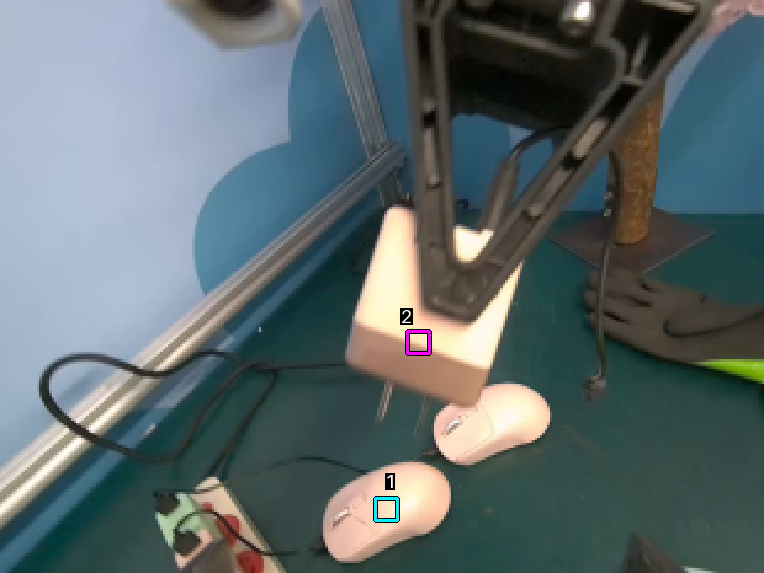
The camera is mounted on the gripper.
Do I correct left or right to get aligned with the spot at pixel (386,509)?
Left

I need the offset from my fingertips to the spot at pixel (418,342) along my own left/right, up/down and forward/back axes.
Left: 0.2 centimeters, up: 3.0 centimeters, forward: 3.3 centimeters

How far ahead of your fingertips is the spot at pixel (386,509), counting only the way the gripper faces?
15.4 centimeters

